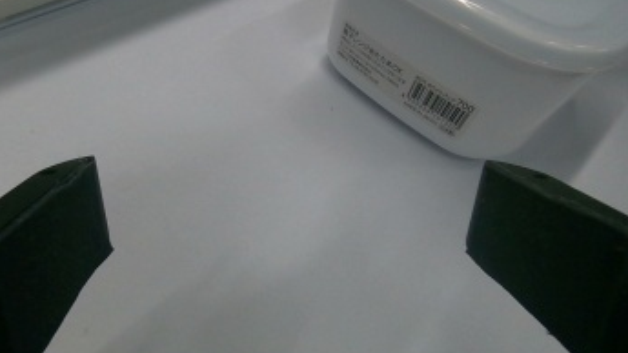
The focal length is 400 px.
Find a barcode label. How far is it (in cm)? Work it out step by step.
Position in the image: (412, 88)
Opposite edges: (340, 40), (465, 123)
Span in pixels = sqrt((465 - 340)**2 + (123 - 40)**2) = 150 px
True span ~ 6.7 cm
Depth = focal length * true span / span in pixels = 400 * 6.7 / 150 = 17.9 cm
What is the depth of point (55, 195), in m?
0.08
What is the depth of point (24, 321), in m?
0.07
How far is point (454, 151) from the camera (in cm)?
17.4
